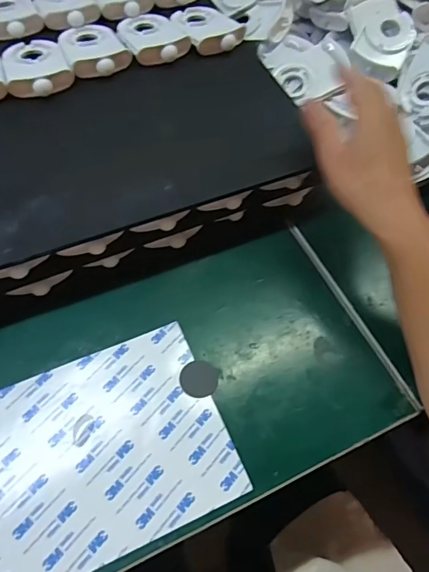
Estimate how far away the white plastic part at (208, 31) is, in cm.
46.4
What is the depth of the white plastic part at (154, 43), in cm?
45.2
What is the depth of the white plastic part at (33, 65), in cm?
41.8
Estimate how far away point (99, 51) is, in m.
0.428
